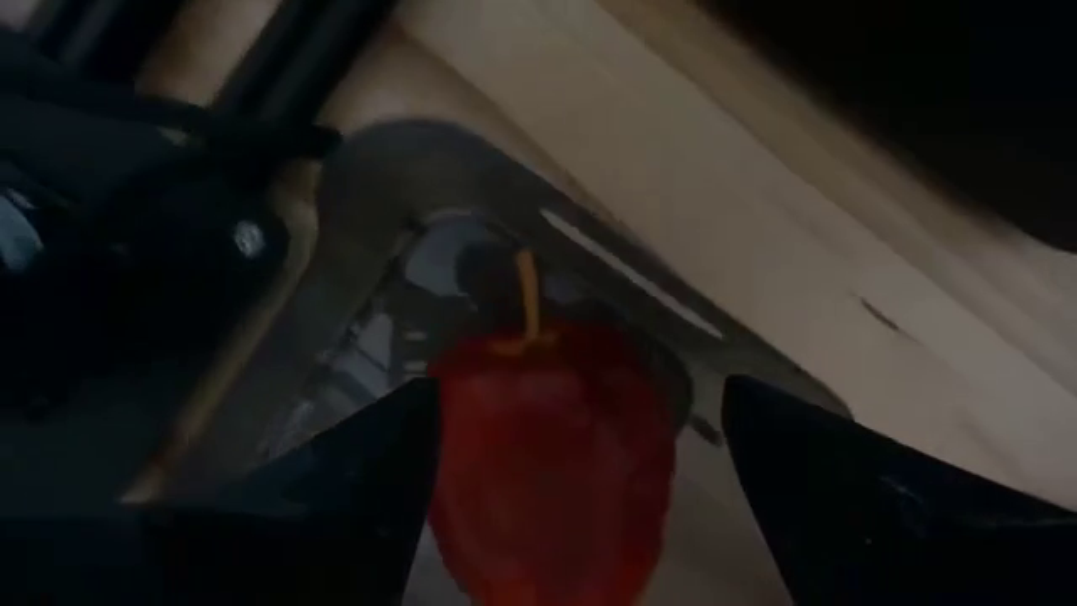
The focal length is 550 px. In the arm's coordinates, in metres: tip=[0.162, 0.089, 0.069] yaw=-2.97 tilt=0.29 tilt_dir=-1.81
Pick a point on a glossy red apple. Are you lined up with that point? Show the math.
Glossy red apple: at (552, 453)
Spot straight below the gripper: (571, 377)
Offset right in the image ≈ -0.005 m
Offset up in the image ≈ -0.017 m
Image right, in the arm's axes = (cos(yaw), sin(yaw)) = (cos(-2.97), sin(-2.97)) = (-0.985, -0.171)
Image up, in the arm's axes = (-sin(yaw), cos(yaw)) = (0.171, -0.985)
Move = offset right × image right + offset up × image up = -0.005 × (-0.985, -0.171) + (-0.017) × (0.171, -0.985) = (0.002, 0.018) m
Goal = tip + move = (0.162, 0.089) + (0.002, 0.018) = (0.164, 0.107) m
Distance to move = √(0.002² + 0.018²) = 0.018 m
Lined up (within 0.02 m)? 0.018 < 0.02, so yes
